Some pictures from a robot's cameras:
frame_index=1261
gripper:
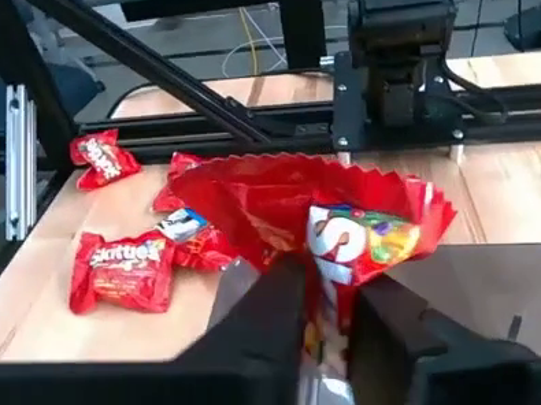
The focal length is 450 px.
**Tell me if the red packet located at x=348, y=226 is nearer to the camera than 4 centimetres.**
no

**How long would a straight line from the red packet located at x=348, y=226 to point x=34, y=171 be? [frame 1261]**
Point x=34, y=171 lies at a distance from the red packet located at x=348, y=226 of about 45.0 centimetres.

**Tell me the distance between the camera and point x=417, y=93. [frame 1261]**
Point x=417, y=93 is at a depth of 41.5 centimetres.

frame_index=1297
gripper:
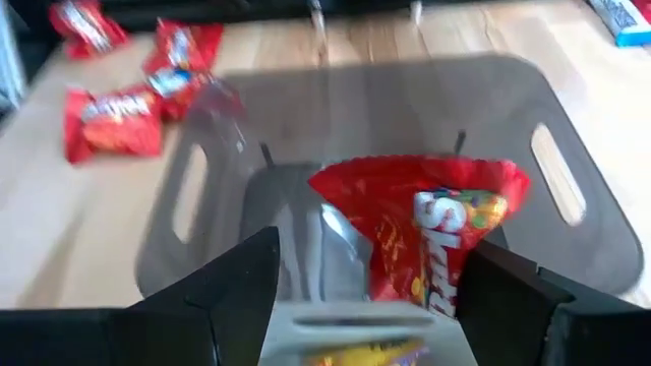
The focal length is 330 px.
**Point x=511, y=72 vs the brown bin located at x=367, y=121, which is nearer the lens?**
Of point x=511, y=72 and the brown bin located at x=367, y=121, the one in front from the camera's view is point x=511, y=72.

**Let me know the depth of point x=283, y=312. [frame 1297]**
The camera depth at point x=283, y=312 is 12.3 centimetres.

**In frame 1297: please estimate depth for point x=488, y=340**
Point x=488, y=340 has a depth from the camera of 7.8 centimetres.

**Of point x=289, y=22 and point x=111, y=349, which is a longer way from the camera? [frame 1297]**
Comparing point x=289, y=22 with point x=111, y=349, the object at greater depth is point x=289, y=22.

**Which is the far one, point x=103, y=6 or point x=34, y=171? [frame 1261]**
Looking at point x=103, y=6 and point x=34, y=171, the one further back is point x=103, y=6.

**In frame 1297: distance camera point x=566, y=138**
Looking through the camera, point x=566, y=138 is about 16.1 centimetres away.

